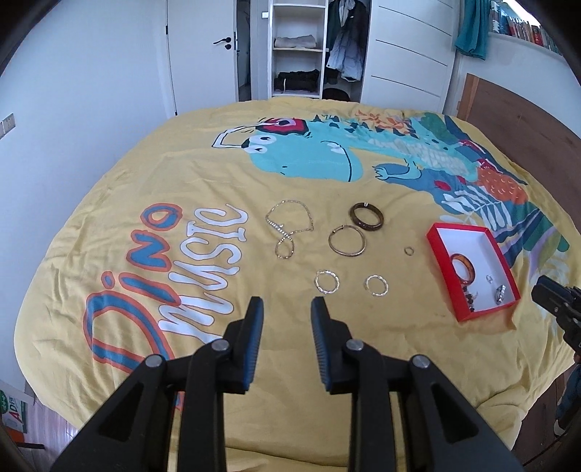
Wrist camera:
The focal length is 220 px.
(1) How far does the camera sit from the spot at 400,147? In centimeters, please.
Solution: It's about 69.6 centimeters away.
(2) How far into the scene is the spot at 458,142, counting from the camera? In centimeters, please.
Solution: Roughly 74.4 centimeters.
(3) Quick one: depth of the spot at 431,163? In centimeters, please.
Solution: Depth: 63.4 centimeters.
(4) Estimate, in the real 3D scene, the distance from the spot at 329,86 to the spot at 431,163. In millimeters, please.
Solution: Estimated: 1524 millimeters.
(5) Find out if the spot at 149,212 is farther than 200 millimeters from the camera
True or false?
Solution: true
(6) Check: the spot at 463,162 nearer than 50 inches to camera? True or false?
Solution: true
